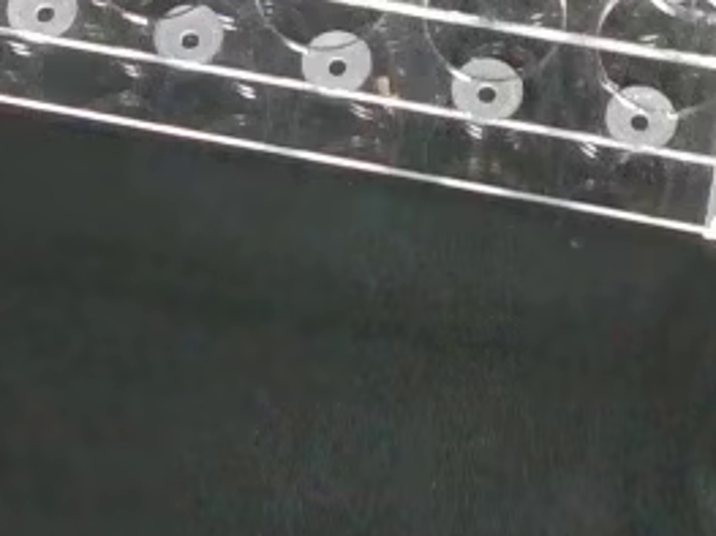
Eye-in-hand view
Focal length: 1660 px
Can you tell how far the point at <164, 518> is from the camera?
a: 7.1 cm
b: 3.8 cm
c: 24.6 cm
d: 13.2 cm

c: 24.6 cm

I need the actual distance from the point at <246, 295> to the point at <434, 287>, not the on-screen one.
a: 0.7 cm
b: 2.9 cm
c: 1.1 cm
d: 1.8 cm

b: 2.9 cm

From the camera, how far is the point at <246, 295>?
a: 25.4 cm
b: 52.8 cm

a: 25.4 cm

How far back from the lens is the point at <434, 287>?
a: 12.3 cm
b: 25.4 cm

b: 25.4 cm

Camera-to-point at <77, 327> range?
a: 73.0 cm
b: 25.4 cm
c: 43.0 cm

b: 25.4 cm

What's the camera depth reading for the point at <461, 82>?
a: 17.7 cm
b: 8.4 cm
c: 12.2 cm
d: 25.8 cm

d: 25.8 cm

